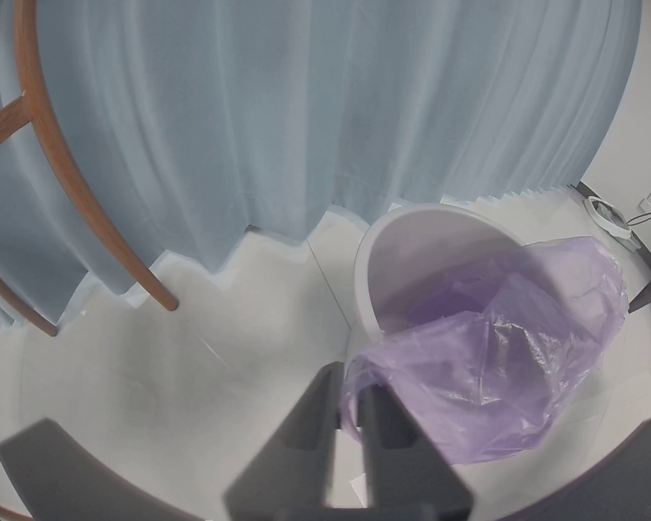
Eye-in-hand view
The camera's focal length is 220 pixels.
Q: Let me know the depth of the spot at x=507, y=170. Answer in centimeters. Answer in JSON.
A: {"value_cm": 58.3}
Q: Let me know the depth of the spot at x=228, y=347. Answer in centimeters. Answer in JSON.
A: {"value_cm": 34.2}
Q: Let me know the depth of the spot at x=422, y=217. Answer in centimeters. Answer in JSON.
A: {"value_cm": 22.3}
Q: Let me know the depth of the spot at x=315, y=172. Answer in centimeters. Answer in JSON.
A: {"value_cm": 37.5}
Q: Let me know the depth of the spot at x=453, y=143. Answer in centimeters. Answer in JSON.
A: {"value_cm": 42.3}
